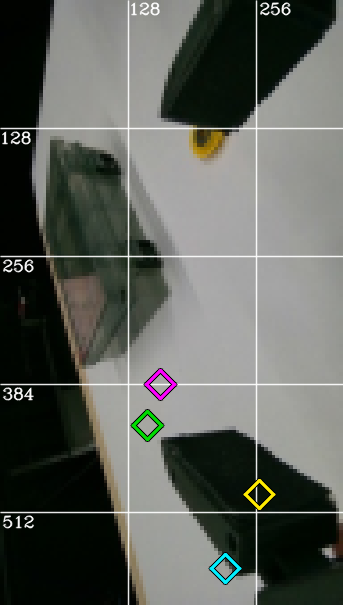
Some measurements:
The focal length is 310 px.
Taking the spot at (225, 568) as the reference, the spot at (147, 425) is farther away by 8.4 centimeters.
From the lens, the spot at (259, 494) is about 6.5 centimeters away.
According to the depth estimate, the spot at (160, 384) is 28.6 centimeters from the camera.
